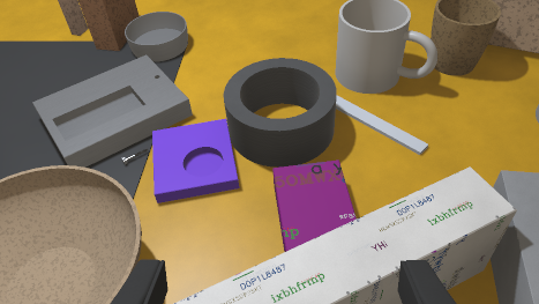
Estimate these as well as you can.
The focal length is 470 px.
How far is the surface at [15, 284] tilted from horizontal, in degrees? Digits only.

1

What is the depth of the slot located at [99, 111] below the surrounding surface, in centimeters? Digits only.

1

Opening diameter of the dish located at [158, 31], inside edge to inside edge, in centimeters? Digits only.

7

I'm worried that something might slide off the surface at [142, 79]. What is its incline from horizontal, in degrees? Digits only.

0

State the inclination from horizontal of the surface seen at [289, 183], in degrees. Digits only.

0

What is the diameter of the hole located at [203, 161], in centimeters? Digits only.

4

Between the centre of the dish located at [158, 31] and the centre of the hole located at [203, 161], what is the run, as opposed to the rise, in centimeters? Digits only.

22

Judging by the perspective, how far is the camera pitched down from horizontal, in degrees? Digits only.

47

